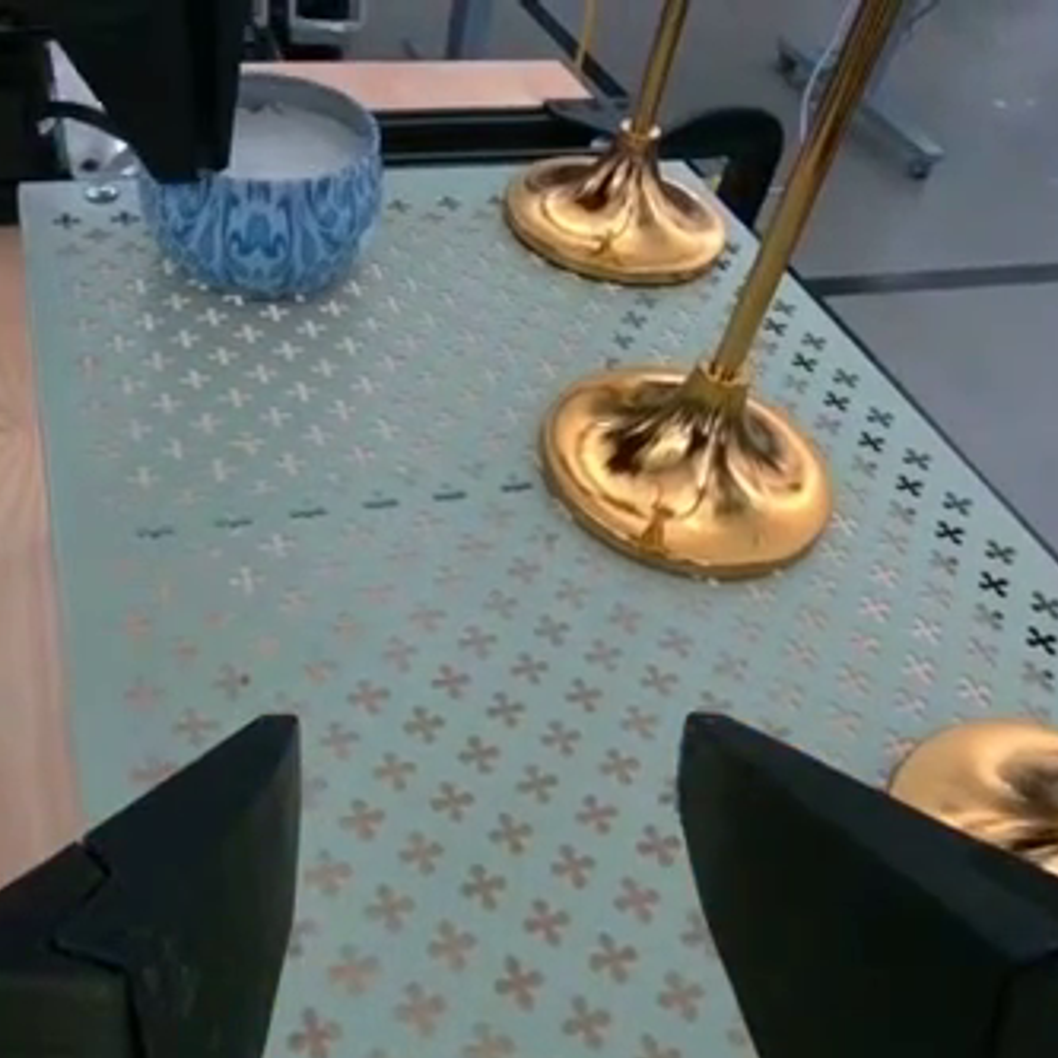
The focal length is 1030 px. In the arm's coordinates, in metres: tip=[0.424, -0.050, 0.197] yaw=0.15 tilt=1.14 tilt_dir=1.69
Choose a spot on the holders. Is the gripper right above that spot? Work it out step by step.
Holders: at (681, 471)
Where the gripper would land: (426, 998)
Error right in the image ≈ 0.057 m
Error up in the image ≈ 0.111 m
Image right, in the arm's axes = (cos(yaw), sin(yaw)) = (cos(0.15), sin(0.15)) = (0.989, 0.149)
Image up, in the arm's axes = (-sin(yaw), cos(yaw)) = (-0.149, 0.989)
Move = error right × image right + error up × image up = 0.057 × (0.989, 0.149) + 0.111 × (-0.149, 0.989) = (0.040, 0.118) m
New position = tip + move = (0.424, -0.050) + (0.040, 0.118) = (0.464, 0.068) m
Length of the move = √(0.040² + 0.118²) = 0.125 m
Lined up (within 0.02 m)? 0.125 ≥ 0.02, so no
